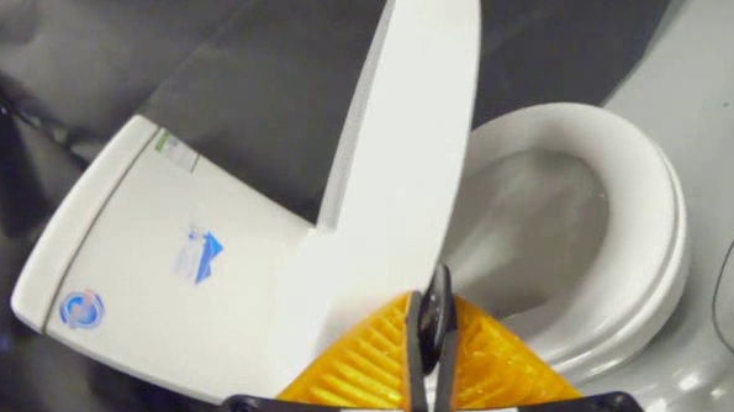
I'm trying to figure out if the seat seen at (623, 227) or the tank seen at (154, 264) is closer to the camera. Which?
Answer: The seat.
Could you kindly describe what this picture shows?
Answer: A white toilet with its lid raised stands in front of black sheeting, with a gripper's orange ridged fingers in the foreground.
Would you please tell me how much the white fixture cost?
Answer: I can't tell from the photo
what is distance of the grey floor seen at (722, 117) to the camera
(in millimetres)
Answer: 551 mm.
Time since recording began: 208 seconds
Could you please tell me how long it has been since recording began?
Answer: 208 seconds
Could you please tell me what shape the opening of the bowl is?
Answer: Roughly oval
